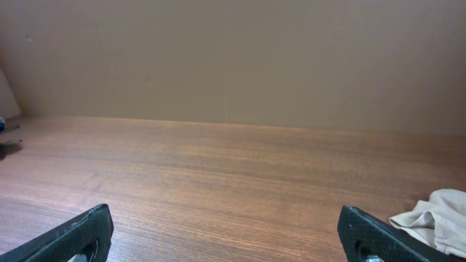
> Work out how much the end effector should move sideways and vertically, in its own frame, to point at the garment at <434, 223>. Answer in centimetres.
Right: 24.8 cm, down: 15.1 cm
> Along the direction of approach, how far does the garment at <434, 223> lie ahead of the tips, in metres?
0.143 m
